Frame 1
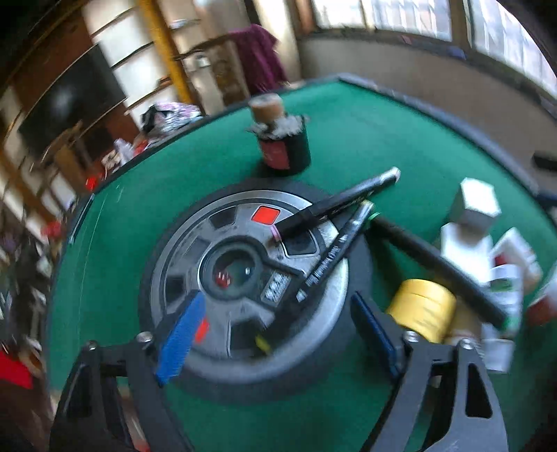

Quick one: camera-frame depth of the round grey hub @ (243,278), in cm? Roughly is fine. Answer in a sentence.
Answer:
I'd say 18 centimeters.
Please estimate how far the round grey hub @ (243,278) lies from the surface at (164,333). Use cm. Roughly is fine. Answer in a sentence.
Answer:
That's roughly 11 centimeters.
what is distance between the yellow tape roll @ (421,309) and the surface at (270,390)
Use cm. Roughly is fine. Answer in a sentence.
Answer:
That's roughly 11 centimeters.
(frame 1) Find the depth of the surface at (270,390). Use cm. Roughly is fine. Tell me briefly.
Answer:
Roughly 12 centimeters.
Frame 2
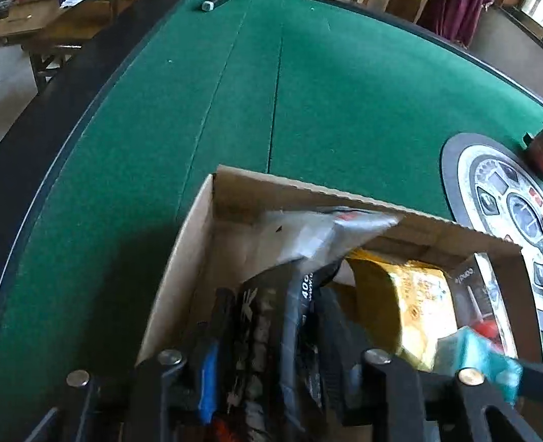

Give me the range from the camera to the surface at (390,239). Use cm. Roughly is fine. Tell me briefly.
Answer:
16 centimeters from the camera.
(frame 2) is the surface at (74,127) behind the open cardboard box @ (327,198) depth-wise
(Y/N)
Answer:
Y
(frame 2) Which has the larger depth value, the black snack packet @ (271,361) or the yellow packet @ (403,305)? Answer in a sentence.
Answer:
The yellow packet is further.
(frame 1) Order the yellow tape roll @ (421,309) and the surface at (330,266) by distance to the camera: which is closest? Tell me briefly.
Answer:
Looks like the yellow tape roll @ (421,309).
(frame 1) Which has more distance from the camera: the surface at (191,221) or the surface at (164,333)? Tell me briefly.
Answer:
the surface at (191,221)
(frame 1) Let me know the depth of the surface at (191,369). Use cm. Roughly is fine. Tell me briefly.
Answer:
Close to 14 centimeters.
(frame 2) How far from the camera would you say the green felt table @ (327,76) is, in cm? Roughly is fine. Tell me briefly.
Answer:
28 centimeters, roughly.
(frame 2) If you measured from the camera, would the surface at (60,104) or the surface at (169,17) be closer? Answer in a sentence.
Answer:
The surface at (60,104) is nearer.
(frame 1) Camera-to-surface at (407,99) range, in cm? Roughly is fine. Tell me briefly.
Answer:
Estimated at 32 centimeters.
